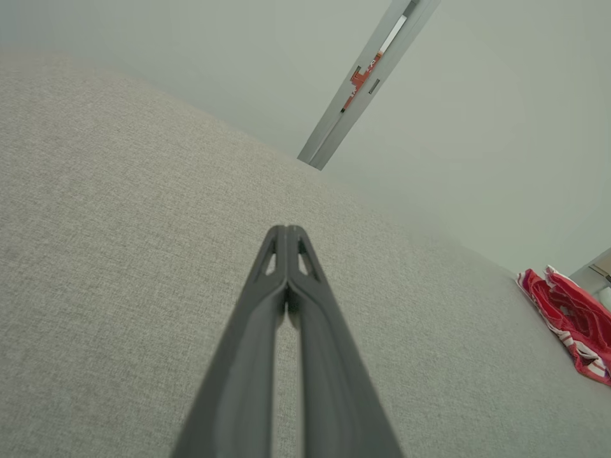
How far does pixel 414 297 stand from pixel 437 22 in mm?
596

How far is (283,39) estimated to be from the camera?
25.26 inches

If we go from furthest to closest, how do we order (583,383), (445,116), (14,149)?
(445,116) > (583,383) > (14,149)

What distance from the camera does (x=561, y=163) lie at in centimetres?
84.7

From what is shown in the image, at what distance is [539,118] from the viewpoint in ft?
2.53

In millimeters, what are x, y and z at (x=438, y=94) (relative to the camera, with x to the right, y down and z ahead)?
(305, -311, 726)

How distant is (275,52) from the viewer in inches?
25.76

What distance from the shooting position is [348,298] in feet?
0.96

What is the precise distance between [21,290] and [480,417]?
1.189 ft

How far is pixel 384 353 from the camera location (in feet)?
0.89

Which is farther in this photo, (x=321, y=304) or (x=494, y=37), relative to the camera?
(x=494, y=37)

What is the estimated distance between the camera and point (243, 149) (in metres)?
0.40

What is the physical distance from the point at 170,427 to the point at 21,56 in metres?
0.43

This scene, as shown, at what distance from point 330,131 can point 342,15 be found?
248mm

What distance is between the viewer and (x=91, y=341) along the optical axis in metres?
0.16

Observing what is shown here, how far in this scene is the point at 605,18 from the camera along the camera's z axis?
0.65m

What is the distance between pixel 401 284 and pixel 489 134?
2.068 feet

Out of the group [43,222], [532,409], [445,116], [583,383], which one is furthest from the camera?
[445,116]

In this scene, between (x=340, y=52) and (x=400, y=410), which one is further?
(x=340, y=52)

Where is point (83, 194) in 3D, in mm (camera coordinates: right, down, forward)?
(-169, -26, 217)

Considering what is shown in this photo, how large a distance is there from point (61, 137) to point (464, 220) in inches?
38.75

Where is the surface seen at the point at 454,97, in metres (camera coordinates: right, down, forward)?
(0.343, -0.305, 0.732)
